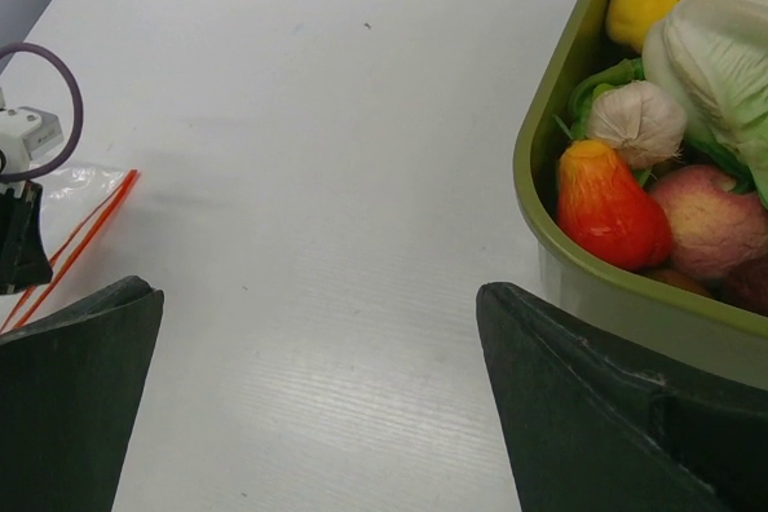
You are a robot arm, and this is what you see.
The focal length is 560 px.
The forward distance from the fingertips along the tool axis to the lettuce located at (762, 48) is 163 millimetres.
The approach depth from the fingertips to the food located at (613, 220) is about 101 millimetres.
The side of the gripper that the lettuce located at (762, 48) is on is the right.
